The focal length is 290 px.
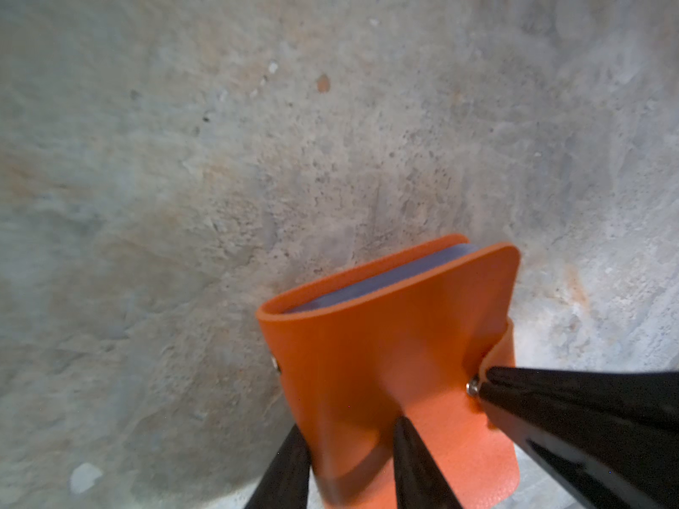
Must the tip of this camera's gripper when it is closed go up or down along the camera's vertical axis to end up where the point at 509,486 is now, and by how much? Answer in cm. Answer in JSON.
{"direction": "down", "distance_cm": 3.6}

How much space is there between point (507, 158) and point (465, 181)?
1.7cm

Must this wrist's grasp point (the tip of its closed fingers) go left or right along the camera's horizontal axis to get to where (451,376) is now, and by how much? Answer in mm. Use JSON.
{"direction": "right", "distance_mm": 33}

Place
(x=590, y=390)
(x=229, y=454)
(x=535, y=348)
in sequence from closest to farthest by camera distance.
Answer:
(x=590, y=390) → (x=229, y=454) → (x=535, y=348)

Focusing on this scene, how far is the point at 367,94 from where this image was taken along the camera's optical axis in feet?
0.255

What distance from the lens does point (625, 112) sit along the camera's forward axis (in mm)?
103

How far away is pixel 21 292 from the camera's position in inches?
2.61

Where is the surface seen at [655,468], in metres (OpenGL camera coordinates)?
(0.054, -0.034, -0.044)

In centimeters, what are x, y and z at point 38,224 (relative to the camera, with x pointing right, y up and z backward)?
(-6.5, 0.6, -6.5)

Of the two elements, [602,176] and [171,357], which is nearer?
[171,357]

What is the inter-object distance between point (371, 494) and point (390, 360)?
0.047 meters

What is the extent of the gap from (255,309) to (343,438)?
43 millimetres

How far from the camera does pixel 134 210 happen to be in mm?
69

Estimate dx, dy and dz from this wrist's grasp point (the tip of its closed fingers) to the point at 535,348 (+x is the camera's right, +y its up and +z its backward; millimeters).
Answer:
(82, 18, -27)

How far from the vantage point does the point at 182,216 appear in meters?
0.072

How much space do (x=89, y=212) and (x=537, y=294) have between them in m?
0.145

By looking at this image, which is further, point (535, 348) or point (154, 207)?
point (535, 348)

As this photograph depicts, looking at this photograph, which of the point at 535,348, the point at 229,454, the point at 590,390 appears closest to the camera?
the point at 590,390

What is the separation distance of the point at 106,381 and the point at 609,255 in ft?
0.608

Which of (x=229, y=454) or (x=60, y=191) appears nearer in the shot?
(x=60, y=191)

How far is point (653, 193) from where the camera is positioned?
117mm

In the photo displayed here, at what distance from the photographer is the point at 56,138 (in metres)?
0.063

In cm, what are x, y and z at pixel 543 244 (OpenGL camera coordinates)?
(7.9, 0.3, -10.6)

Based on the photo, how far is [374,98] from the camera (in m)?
0.078

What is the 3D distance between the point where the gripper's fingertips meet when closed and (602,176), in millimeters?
131

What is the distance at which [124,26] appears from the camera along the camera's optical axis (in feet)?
0.204

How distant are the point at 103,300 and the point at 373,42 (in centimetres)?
9.0
